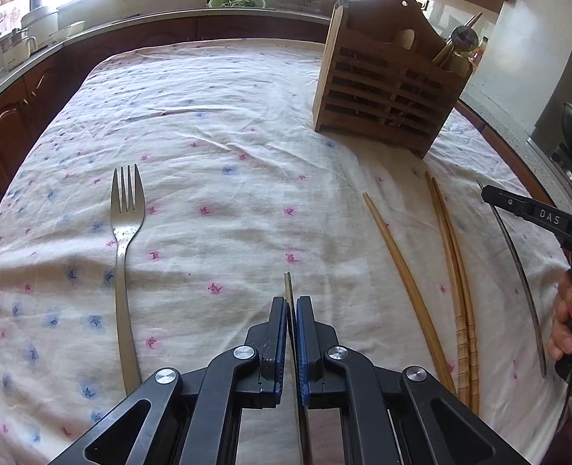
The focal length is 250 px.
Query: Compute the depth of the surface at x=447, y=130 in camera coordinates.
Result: Measured from the camera, the surface at x=447, y=130 is 35.7 cm away.
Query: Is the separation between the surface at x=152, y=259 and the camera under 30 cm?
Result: yes
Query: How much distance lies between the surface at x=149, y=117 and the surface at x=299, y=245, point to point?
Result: The vector from the surface at x=149, y=117 to the surface at x=299, y=245 has a length of 21.9 cm.
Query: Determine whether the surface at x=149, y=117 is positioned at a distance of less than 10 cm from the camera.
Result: no
